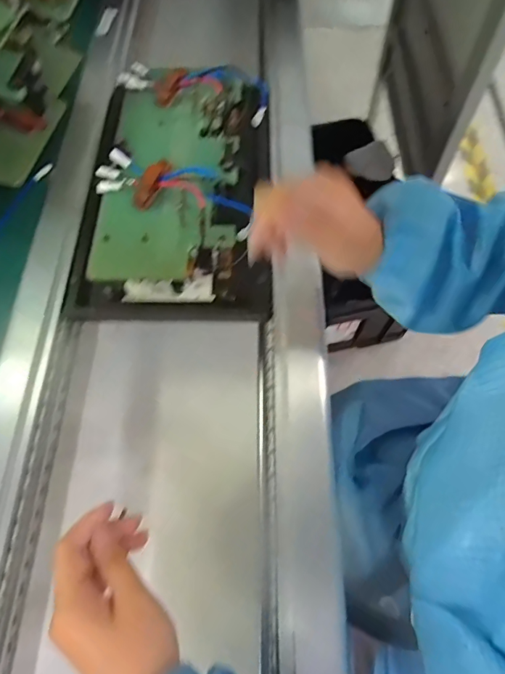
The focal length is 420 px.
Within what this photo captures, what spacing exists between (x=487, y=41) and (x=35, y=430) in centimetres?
104.1

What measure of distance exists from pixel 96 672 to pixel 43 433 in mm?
191

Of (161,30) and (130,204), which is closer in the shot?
(130,204)

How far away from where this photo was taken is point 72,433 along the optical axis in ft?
1.536

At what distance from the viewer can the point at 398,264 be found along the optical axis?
318 mm

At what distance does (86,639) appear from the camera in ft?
0.825

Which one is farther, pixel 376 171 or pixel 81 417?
pixel 376 171

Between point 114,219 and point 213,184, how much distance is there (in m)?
0.101

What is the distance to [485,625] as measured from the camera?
0.209m

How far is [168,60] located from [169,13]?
0.087 metres

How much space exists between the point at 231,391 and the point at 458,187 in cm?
146.8

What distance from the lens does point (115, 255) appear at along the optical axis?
1.260 feet

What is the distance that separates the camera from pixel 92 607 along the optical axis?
26.1 cm

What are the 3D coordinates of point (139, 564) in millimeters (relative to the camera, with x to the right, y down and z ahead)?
(-114, 229, 419)

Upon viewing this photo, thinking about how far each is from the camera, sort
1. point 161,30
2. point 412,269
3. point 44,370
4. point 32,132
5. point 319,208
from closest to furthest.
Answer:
1. point 319,208
2. point 412,269
3. point 44,370
4. point 32,132
5. point 161,30

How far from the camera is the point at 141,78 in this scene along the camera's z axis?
480 mm

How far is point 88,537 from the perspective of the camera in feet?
0.931

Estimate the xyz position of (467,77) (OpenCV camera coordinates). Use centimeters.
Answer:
(47.3, -57.0, 91.6)

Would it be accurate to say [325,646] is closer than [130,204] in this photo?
Yes

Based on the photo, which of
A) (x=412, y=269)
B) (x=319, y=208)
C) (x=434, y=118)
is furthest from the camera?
(x=434, y=118)

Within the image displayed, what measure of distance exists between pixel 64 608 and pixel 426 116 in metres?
1.182

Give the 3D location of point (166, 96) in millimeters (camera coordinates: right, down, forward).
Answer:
(-95, -267, 462)

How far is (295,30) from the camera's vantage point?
1.957 ft
